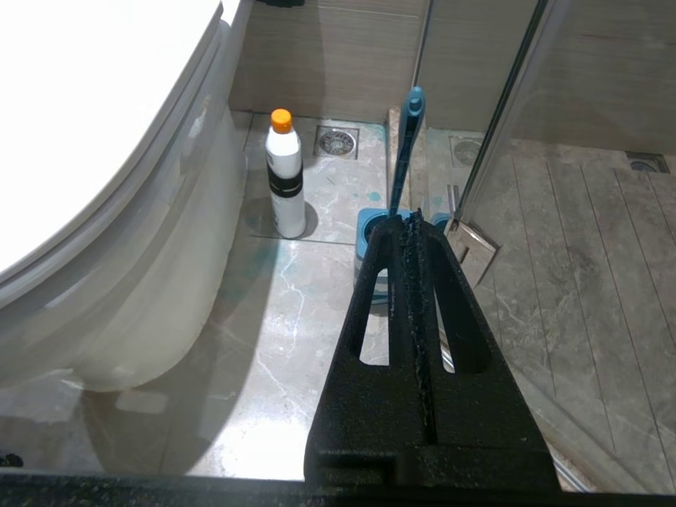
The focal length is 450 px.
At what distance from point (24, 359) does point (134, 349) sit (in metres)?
0.262

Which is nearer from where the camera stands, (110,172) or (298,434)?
(110,172)

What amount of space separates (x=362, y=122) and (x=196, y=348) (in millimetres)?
658

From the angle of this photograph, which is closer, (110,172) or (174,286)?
(110,172)

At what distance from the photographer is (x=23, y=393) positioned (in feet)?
2.397

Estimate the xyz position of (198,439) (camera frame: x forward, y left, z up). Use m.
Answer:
(0.708, 0.214, -0.287)

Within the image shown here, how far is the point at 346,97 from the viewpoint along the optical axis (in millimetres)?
1057

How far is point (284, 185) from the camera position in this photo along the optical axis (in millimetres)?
782

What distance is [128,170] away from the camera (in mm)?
413

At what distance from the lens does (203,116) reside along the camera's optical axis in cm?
54.3

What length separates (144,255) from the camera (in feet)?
1.566

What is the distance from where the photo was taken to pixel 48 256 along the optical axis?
362 millimetres

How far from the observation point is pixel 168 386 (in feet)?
2.462

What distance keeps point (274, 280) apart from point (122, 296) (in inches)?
15.39

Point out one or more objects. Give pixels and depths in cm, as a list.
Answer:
- floor (247, 367): 77.0 cm

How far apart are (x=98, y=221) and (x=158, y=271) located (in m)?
0.179

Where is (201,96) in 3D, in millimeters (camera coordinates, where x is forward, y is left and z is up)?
(529, 157, 181)

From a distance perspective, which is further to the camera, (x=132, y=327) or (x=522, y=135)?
(x=132, y=327)
